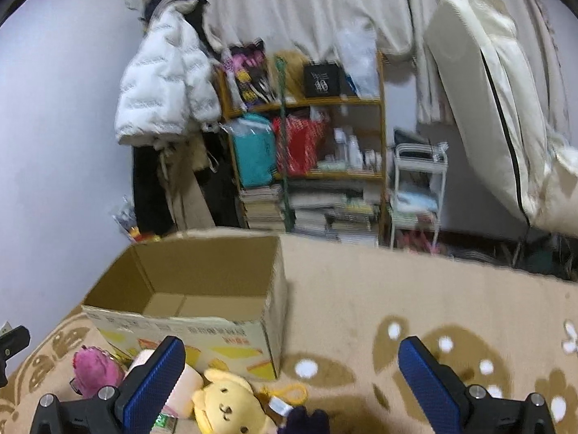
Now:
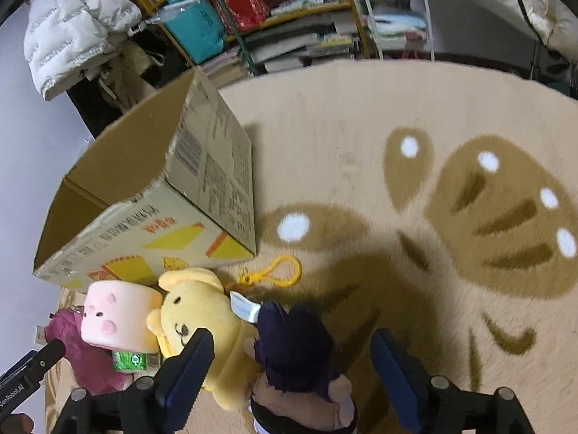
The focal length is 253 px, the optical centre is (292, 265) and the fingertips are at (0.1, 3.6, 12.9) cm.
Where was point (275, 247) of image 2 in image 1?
[291, 377]
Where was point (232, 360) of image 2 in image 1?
out of view
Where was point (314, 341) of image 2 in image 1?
[322, 430]
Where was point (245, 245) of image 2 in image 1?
[275, 372]
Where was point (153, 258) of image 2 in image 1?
[207, 356]
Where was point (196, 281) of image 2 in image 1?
[237, 383]
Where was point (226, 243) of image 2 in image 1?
[266, 367]
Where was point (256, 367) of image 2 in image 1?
out of view
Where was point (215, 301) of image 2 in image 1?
[253, 399]
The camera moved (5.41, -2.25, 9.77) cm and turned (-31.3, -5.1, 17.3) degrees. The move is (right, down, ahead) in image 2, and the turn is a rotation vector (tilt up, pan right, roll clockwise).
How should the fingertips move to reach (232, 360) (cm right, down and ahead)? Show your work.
Same point in image 1: out of view, so can't triangulate
Estimated depth ≈ 14.0 cm
Right of the camera ≈ -3.5 cm
Down from the camera ≈ 5.7 cm
From the fingertips = (right, down, depth) - fingertips = (-3.5, 5.7, 14.0) - (0.1, 3.6, 12.9) = (-3.6, 2.1, 1.1) cm
Between the fingers? no
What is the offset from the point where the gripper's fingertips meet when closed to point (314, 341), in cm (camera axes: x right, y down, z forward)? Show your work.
Same point in image 1: (322, 430)
Lens distortion: too large to triangulate
Estimated depth ≈ 10.6 cm
Right of the camera = (x - centre x) × depth / focal length = (314 - 292) × 10.6 / 253 = 0.9 cm
Down from the camera = (y - centre y) × depth / focal length = (341 - 265) × 10.6 / 253 = 3.2 cm
From the fingertips = (right, down, depth) - fingertips = (0.9, 3.2, 10.6) - (0.1, 3.6, 12.9) = (0.8, -0.4, -2.3) cm
Between the fingers? yes
